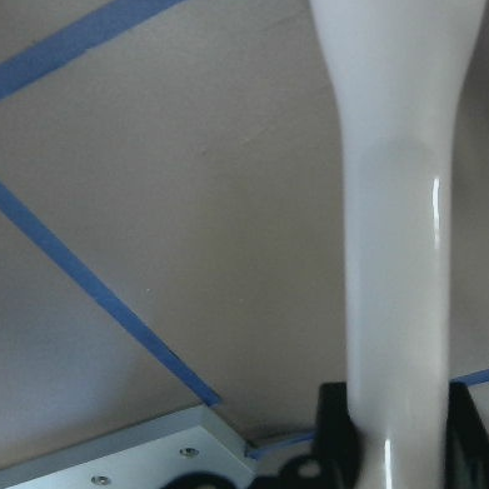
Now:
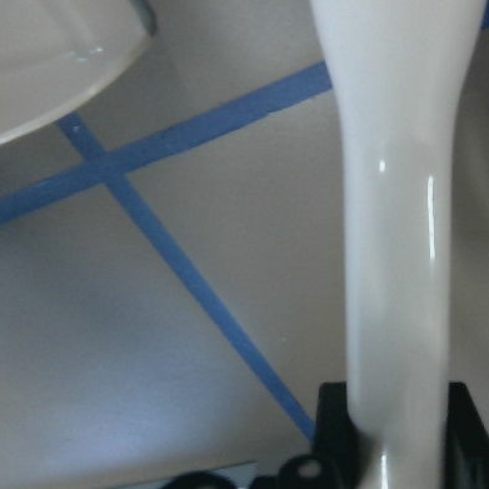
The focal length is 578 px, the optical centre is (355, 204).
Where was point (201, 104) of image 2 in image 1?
[3, 46]
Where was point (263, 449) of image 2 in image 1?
[145, 408]
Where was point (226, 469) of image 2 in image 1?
[112, 433]
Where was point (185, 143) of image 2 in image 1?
out of view
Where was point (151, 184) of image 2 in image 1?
out of view
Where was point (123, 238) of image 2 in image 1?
out of view
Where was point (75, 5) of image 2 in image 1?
out of view
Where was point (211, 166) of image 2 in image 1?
[28, 113]
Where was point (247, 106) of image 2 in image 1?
[51, 46]
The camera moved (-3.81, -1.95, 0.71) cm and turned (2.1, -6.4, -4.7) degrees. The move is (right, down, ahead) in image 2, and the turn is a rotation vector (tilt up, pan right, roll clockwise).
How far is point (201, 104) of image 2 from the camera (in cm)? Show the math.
Same point in image 1: (3, 46)
Lens distortion: small
With the camera's turn undone = (3, 46) rotated by (-2.1, 6.4, 4.7) degrees = (101, 53)
Shift in x = 101 - 201 = -100 px
Pixels from centre = 101 - 355 = -254 px
Depth = (focal length · move right - pixels from centre · move ahead) / shift = (578 · (-3.81) - (-254) · 0.71) / (-100) = (-2202.18 - (-180.34)) / (-100) = -2021.84 / (-100) = 20.2 cm
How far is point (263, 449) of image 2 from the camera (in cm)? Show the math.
Same point in image 1: (145, 408)
Lens distortion: small
With the camera's turn undone = (145, 408) rotated by (-2.1, 6.4, 4.7) degrees = (197, 410)
Shift in x = 197 - 263 = -66 px
Pixels from centre = 197 - 355 = -158 px
Depth = (focal length · move right - pixels from centre · move ahead) / shift = (578 · (-3.81) - (-158) · 0.71) / (-66) = (-2202.18 - (-112.18)) / (-66) = -2090 / (-66) = 31.7 cm
